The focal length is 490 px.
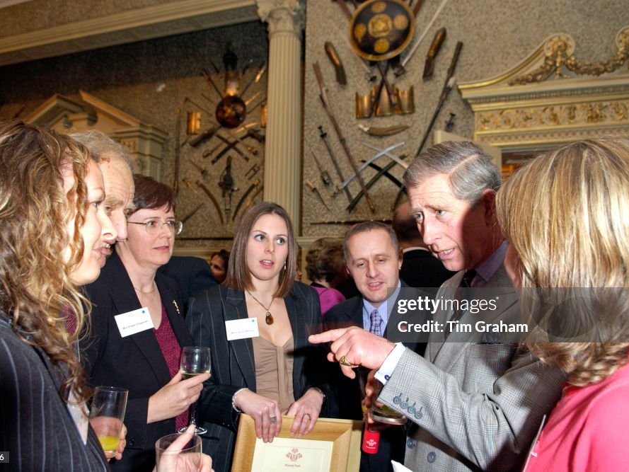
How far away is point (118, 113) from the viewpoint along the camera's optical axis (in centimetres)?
737

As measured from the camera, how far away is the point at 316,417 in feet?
5.59

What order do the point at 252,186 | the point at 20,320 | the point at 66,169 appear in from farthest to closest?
the point at 252,186, the point at 66,169, the point at 20,320

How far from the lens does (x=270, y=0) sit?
6017mm

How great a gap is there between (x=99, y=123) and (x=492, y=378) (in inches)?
306

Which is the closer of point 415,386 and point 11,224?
point 11,224

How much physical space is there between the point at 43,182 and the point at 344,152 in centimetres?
487

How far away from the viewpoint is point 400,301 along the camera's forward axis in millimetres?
2243

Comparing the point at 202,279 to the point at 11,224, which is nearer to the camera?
the point at 11,224

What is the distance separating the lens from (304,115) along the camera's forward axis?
19.7 feet

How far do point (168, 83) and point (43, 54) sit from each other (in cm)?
202

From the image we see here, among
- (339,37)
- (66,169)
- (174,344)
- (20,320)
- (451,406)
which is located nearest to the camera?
(20,320)

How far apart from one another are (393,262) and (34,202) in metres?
1.76

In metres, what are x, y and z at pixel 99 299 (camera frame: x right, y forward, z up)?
(-0.77, 1.78, -0.23)

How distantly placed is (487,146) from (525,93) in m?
0.66

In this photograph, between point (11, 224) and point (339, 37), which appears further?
point (339, 37)

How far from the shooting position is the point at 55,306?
798 mm

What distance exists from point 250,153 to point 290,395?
5.44m

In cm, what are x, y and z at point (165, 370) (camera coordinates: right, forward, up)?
(-54, 180, -49)

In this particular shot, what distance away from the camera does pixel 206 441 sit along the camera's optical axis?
1.88 metres

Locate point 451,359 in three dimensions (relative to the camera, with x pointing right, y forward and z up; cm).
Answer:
(36, 129, -32)

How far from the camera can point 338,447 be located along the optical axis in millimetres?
1510

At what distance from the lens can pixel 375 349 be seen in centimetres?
115
